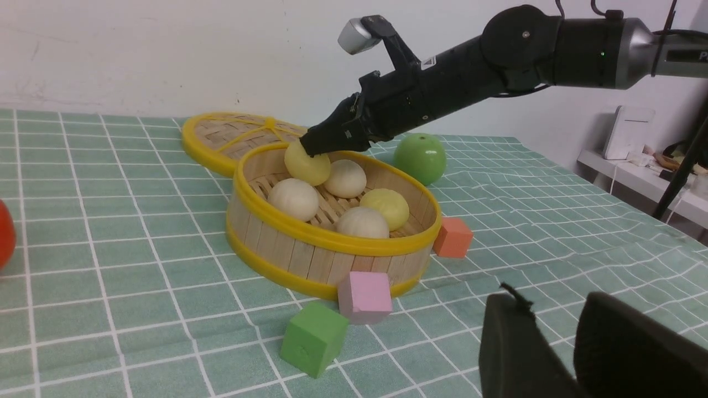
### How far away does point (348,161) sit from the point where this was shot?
23.4 inches

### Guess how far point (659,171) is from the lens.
54.0 inches

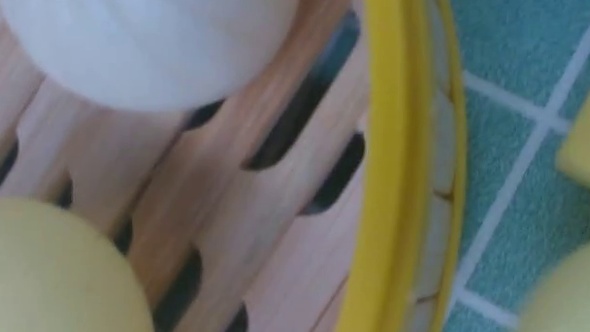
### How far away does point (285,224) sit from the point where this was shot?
6.3 inches

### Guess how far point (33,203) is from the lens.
6.3 inches

